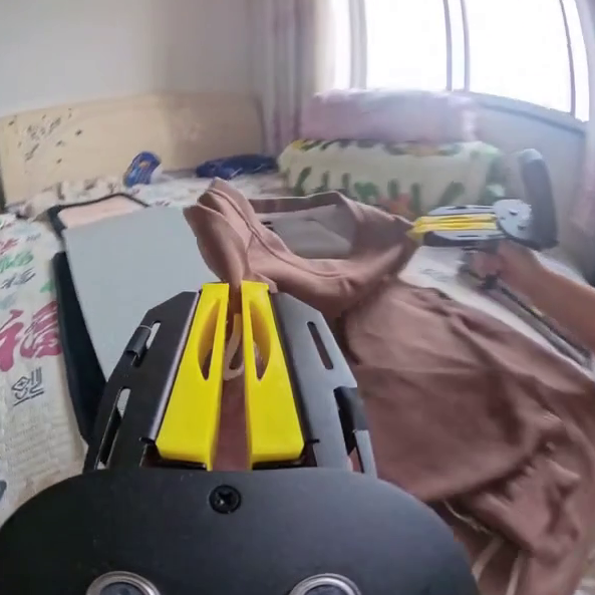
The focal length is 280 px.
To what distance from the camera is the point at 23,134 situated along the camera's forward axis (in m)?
1.19

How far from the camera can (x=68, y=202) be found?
51.80 inches

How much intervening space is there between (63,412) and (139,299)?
0.33 meters

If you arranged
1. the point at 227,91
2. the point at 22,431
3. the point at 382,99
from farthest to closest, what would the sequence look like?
the point at 227,91, the point at 382,99, the point at 22,431

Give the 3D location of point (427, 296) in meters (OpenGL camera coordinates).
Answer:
(0.321, -0.001, -0.666)

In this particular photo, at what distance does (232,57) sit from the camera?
7.004 feet

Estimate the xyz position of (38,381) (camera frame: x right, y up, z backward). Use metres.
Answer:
(-0.445, -0.163, -0.344)

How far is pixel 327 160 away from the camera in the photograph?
1.45 meters

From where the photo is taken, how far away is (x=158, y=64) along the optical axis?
1716 millimetres

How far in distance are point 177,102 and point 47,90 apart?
115.2 centimetres

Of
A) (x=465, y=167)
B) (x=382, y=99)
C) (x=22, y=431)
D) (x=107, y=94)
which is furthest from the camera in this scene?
(x=107, y=94)

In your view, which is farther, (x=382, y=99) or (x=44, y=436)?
(x=382, y=99)

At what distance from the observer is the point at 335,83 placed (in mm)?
1894

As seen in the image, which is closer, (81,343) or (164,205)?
(81,343)

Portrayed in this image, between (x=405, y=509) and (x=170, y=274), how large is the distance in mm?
745

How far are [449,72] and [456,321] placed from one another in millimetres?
2060

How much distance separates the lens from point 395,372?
44.8 cm

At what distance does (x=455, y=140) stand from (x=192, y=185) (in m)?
1.68

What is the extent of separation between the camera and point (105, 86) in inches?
59.42

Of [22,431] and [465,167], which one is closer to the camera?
[22,431]

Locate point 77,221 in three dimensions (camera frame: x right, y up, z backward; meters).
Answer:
(-1.126, 0.395, -1.125)

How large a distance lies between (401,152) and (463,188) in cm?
34.9

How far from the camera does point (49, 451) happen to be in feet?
0.83
